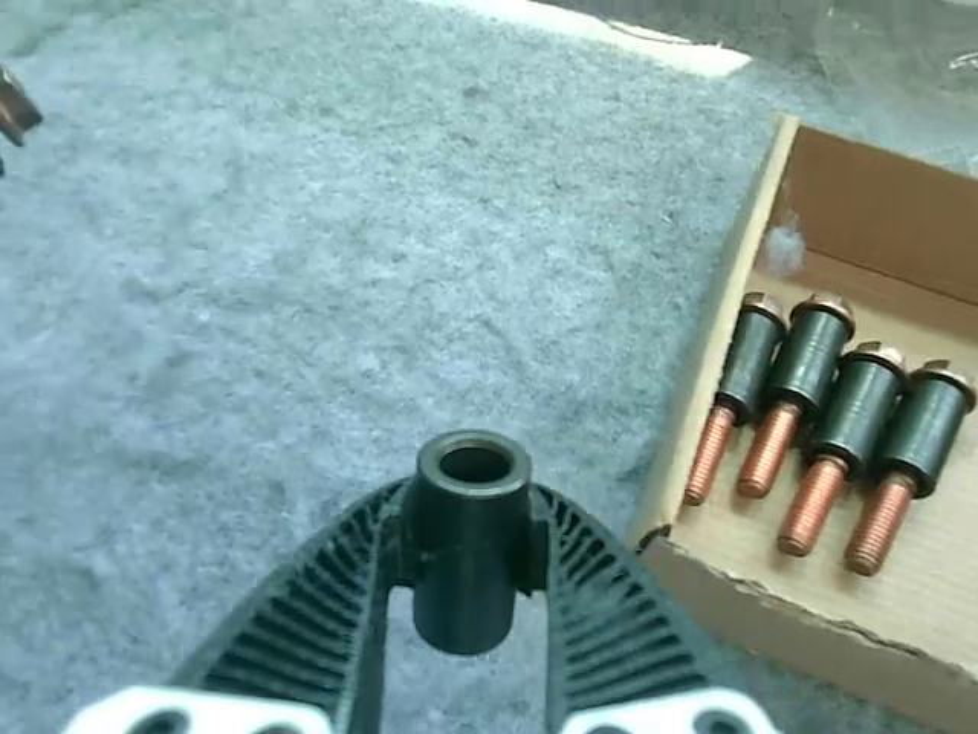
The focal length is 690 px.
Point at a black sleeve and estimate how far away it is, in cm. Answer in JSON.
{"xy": [471, 528], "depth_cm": 10.9}
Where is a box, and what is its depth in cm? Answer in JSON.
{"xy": [887, 201], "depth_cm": 23.1}
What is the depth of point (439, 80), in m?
0.302
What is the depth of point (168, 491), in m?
0.195
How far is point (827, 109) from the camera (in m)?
0.306
